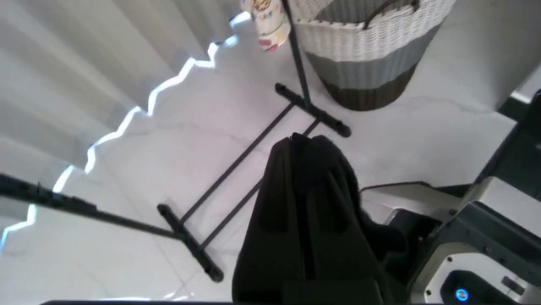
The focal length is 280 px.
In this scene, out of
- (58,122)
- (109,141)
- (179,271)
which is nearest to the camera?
(179,271)

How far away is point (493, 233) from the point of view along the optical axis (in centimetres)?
41.6

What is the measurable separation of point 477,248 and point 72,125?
4.833 ft

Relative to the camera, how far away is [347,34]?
0.73m

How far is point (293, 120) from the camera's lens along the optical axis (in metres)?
1.15

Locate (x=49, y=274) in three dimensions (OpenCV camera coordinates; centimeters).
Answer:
(-90.4, 50.9, 112.8)

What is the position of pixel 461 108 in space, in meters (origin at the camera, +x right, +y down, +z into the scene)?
(0.706, -0.157, 1.002)

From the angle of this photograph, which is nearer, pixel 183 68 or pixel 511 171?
pixel 511 171

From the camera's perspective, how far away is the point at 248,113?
122.8 centimetres

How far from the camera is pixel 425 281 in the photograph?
0.40 m

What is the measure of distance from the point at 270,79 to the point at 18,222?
4.332 feet

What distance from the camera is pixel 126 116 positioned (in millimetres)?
1376

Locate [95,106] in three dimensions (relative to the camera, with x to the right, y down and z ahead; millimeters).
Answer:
(-782, -207, 1244)

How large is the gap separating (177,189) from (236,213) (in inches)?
11.57

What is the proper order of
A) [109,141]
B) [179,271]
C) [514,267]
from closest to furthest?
1. [514,267]
2. [179,271]
3. [109,141]

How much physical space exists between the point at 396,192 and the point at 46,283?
1365 millimetres

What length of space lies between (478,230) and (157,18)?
1.33 metres

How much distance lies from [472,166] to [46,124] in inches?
64.35

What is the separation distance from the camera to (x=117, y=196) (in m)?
1.22

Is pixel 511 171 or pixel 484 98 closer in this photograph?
pixel 511 171

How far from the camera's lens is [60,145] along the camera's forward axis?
3.995 ft

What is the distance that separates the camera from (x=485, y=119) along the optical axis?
0.96 meters

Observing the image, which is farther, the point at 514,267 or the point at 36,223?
the point at 36,223
